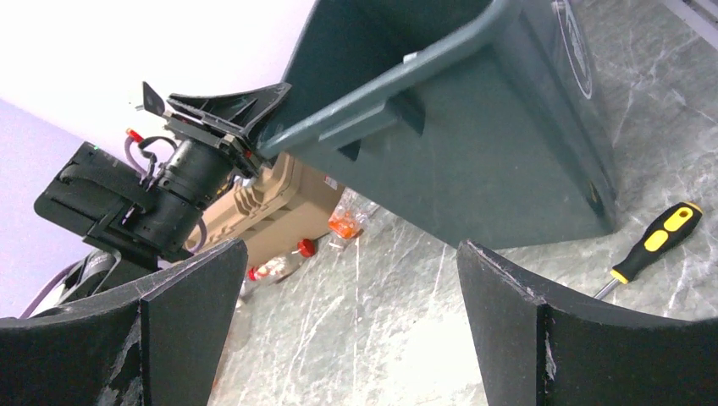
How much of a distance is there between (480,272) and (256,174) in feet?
1.053

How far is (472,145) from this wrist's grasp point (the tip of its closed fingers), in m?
0.213

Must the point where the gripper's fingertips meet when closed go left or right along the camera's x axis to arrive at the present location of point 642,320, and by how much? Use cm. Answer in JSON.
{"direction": "right", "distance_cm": 5.6}

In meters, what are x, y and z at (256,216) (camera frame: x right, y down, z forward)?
(-0.213, 0.029, 0.721)

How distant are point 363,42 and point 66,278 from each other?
454 millimetres

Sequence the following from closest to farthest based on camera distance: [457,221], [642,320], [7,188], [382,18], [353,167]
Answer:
[642,320] < [353,167] < [457,221] < [382,18] < [7,188]

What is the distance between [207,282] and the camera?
11.5 cm

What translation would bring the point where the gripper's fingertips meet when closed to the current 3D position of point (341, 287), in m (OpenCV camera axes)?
(-0.041, 0.147, 0.559)

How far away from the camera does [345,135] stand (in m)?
0.313

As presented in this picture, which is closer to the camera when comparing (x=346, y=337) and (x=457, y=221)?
(x=457, y=221)

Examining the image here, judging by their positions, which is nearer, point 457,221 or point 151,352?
point 151,352

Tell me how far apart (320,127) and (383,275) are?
0.388 m

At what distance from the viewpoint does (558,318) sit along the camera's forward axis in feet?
0.238

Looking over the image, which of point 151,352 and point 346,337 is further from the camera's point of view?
point 346,337

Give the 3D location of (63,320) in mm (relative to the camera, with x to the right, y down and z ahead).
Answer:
(-55, 22, 66)

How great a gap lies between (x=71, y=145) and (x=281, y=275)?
0.631 metres

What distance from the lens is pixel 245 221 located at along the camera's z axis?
2.410ft

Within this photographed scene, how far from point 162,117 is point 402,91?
0.244 m

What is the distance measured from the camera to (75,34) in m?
0.730

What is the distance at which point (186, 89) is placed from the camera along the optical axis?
2.702 ft

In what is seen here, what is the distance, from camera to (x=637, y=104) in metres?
0.482

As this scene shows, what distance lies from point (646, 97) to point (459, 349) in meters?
0.414

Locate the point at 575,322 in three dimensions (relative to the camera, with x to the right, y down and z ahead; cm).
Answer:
(3.8, 2.2, 6.7)

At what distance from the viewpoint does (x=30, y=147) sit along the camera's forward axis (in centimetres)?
84.4

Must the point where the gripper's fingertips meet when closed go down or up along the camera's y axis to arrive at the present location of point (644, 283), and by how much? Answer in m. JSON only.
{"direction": "down", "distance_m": 0.068}

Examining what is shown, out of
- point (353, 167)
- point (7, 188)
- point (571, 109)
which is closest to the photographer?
point (571, 109)

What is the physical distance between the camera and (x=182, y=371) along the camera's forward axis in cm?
10.0
